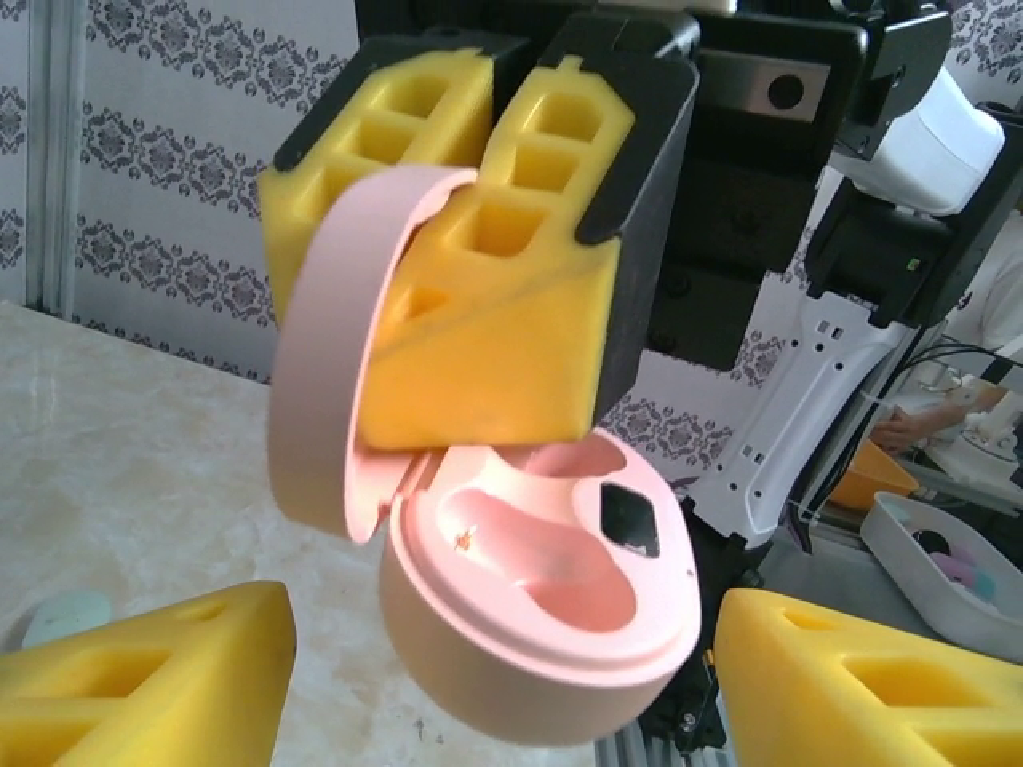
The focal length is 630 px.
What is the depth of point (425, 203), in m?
0.074
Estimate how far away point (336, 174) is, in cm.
9.6
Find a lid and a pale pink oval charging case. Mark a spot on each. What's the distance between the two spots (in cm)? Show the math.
Lid: pixel (328, 486), depth ~ 6.6 cm
Pale pink oval charging case: pixel (541, 630), depth ~ 6.4 cm
Gap across the image ~ 2.7 cm
Depth gap = 6.6 - 6.4 = 0.2 cm
Distance = sqrt(gap across the image**2 + depth gap**2) = sqrt(2.7**2 + 0.2**2) = 2.7 cm
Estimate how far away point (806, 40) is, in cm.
11.1
